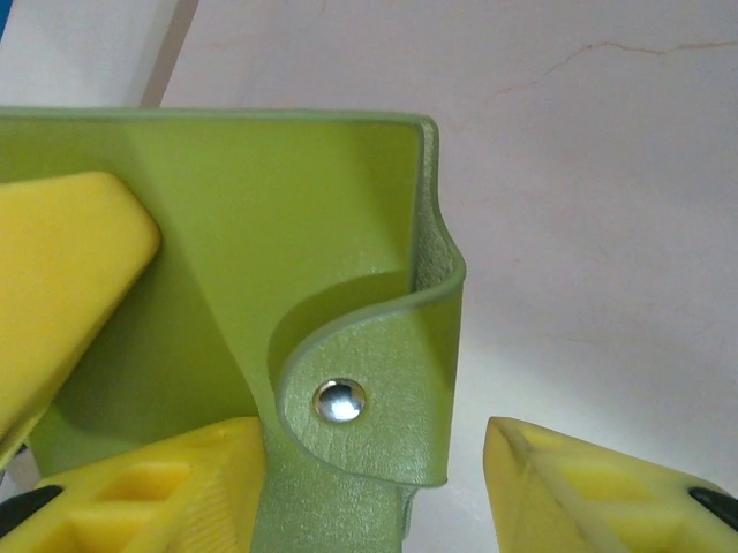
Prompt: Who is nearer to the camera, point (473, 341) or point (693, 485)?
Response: point (693, 485)

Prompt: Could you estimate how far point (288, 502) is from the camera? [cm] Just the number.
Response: 10.1

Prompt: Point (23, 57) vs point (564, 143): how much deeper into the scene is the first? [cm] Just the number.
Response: 16.8

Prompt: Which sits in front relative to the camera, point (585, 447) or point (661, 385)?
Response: point (585, 447)

